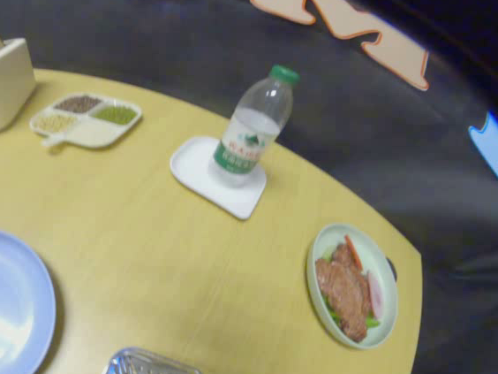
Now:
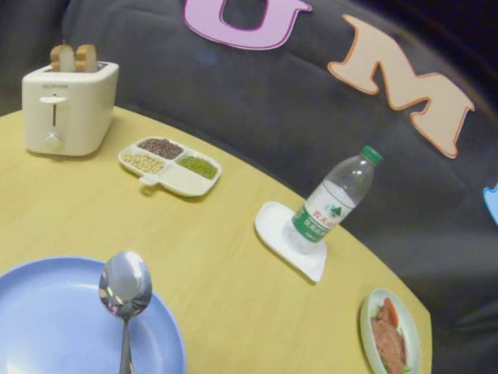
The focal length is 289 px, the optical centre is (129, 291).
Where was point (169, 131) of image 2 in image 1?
[98, 84]
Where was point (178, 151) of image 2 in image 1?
[95, 104]
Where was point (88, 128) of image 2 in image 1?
out of view
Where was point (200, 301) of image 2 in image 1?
[94, 252]
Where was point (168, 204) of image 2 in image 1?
[75, 159]
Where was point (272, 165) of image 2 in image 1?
[214, 99]
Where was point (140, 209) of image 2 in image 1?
[48, 169]
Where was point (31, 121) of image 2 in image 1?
out of view
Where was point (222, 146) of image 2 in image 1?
[159, 86]
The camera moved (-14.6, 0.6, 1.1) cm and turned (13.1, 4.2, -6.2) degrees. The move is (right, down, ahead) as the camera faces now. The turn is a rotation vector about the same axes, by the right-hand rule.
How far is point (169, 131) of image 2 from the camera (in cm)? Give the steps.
Match in image 1: (98, 84)
Lens distortion: too large to triangulate
Depth ~ 55.8 cm
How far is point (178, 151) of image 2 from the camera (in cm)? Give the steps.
Match in image 1: (95, 104)
Lens distortion: too large to triangulate
Depth ~ 47.3 cm
